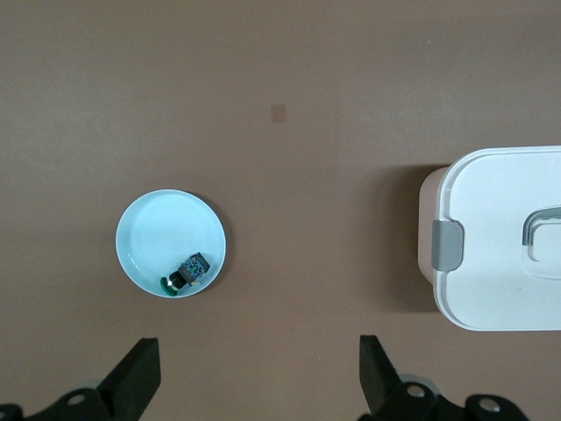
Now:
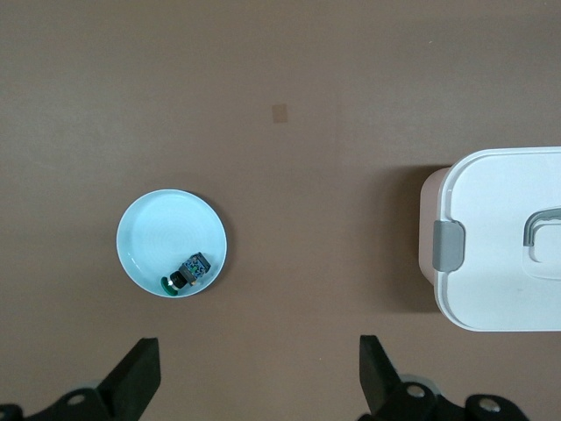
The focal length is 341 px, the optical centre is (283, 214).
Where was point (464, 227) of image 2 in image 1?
[462, 227]
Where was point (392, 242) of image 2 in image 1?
[391, 242]
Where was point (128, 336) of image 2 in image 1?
[127, 336]
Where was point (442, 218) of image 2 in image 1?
[441, 218]
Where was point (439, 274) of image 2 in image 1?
[438, 273]
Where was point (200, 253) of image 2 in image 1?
[199, 254]
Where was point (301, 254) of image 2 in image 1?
[300, 254]
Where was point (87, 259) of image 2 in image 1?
[86, 259]
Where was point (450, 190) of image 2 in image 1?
[448, 190]
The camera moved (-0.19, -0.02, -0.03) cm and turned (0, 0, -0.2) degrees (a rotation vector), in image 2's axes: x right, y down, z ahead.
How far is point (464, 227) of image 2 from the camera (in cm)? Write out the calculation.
Same point in image 1: (462, 227)
Lens distortion: small
Without the rotation = (462, 227) rotated by (0, 0, 0.2) degrees = (462, 228)
Shift in x = 462 - 464 = -2 px, too small to triangulate
Estimated depth ~ 41.9 cm
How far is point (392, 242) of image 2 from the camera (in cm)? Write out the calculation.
Same point in image 1: (391, 242)
Lens distortion: small
Without the rotation = (391, 242) rotated by (0, 0, 0.2) degrees = (391, 242)
Shift in x = 391 - 392 = -1 px, too small to triangulate
Estimated depth ~ 58.1 cm
